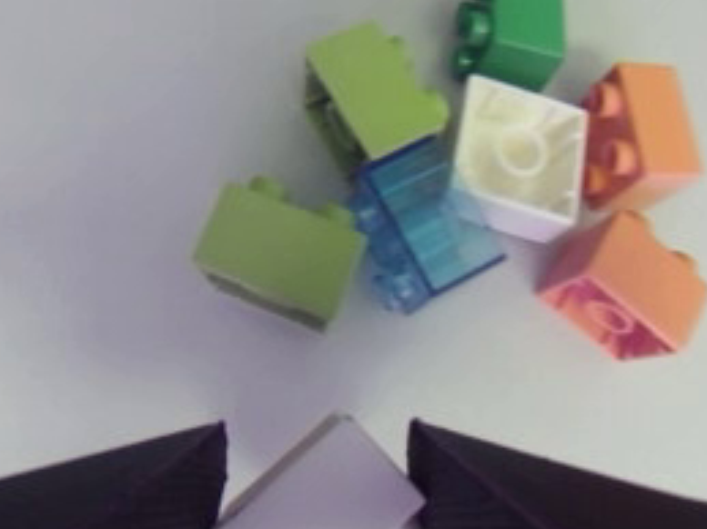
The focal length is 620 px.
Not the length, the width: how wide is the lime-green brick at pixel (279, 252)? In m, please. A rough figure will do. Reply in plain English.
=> For the lime-green brick at pixel (279, 252), the width is 0.02 metres.
